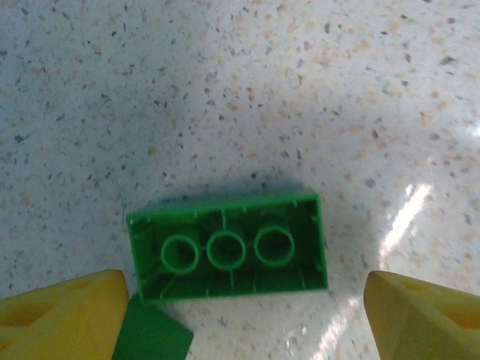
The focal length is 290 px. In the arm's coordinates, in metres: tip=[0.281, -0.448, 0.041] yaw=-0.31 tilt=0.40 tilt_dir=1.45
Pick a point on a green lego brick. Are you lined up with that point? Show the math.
Green lego brick: pixel (253, 244)
Spot straight below the gripper: (245, 279)
Error right in the image ≈ 0.002 m
Error up in the image ≈ 0.012 m
Image right, in the arm's axes = (cos(yaw), sin(yaw)) = (cos(-0.31), sin(-0.31)) = (0.952, -0.305)
Image up, in the arm's axes = (-sin(yaw), cos(yaw)) = (0.305, 0.952)
Move = error right × image right + error up × image up = 0.002 × (0.952, -0.305) + 0.012 × (0.305, 0.952) = (0.006, 0.011) m
Target = tip + move = (0.281, -0.448) + (0.006, 0.011) = (0.287, -0.437) m
Distance to move = √(0.006² + 0.011²) = 0.013 m
Lined up (within 0.02 m)? 0.013 < 0.02, so yes
